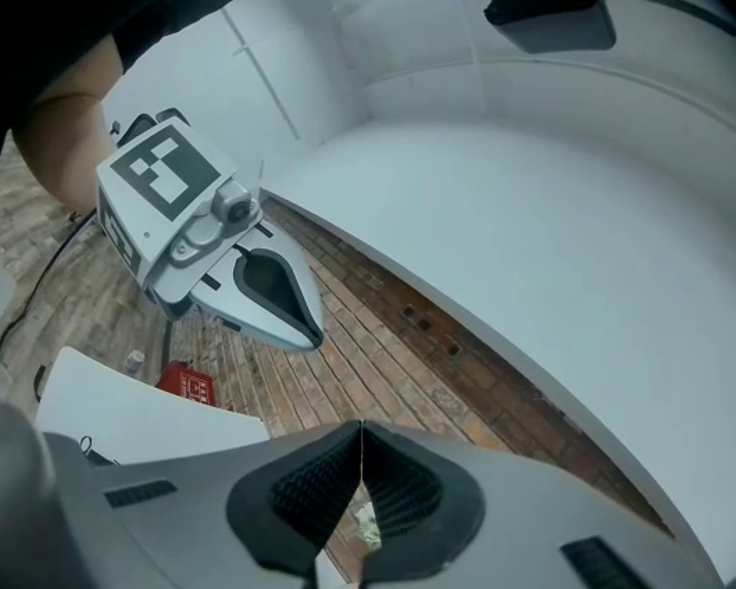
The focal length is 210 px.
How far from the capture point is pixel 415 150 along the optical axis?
3.934 ft

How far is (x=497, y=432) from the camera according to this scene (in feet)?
1.289

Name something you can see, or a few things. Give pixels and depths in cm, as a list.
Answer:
- red crate [186,381]: 64.4 cm

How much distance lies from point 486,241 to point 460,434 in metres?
0.538

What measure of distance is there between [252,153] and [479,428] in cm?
294.4

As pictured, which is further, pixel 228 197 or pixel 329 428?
pixel 228 197

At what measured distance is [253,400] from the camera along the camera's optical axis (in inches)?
26.06

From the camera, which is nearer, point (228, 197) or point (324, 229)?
point (228, 197)

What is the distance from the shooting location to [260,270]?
164 millimetres

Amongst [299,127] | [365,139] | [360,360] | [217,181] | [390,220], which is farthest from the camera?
[299,127]

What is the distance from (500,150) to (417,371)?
120.8cm

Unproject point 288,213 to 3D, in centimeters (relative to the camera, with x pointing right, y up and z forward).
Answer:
(-65.5, 68.4, 163.7)

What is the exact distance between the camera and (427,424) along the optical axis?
1.514ft

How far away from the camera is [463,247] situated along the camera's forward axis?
0.592 meters

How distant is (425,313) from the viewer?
662mm

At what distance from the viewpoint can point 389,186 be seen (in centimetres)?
97.7

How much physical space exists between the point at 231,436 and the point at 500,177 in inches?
52.77

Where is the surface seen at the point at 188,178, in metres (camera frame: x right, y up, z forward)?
(-0.109, 0.074, 0.097)
